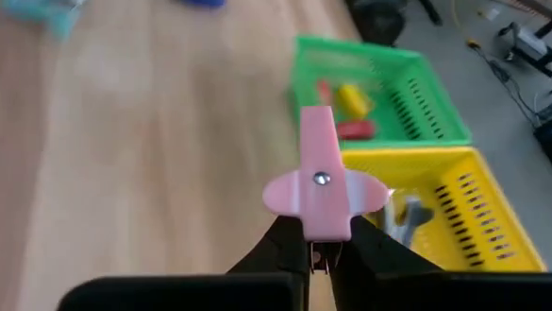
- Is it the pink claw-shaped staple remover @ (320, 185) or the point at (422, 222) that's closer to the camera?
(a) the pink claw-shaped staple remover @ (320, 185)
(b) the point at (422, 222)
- a
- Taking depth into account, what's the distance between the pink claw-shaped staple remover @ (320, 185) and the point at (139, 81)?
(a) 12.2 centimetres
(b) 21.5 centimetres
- b
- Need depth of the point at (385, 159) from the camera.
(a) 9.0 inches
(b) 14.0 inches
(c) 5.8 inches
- a
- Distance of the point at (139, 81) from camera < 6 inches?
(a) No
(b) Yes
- a
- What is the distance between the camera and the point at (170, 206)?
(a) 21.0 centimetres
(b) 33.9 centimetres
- a
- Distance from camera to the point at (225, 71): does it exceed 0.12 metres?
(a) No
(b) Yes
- b
